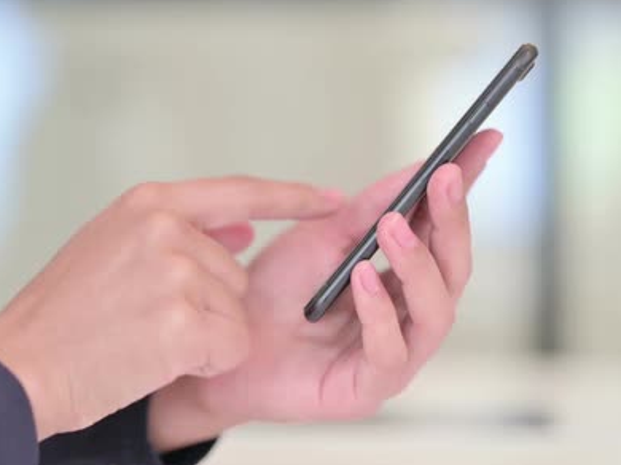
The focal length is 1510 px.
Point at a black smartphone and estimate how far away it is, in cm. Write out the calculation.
Pixel: (425, 174)
Opposite edges: (308, 317), (534, 46)
Apparent span = √((534 - 308)² + (317 - 46)²) = 353 px
True span ≈ 14.5 cm
Depth = focal length · true span / apparent span = 1510 · 14.5 / 353 = 62.0 cm
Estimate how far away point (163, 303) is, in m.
0.61
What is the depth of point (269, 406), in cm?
70.4
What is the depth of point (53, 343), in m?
0.60
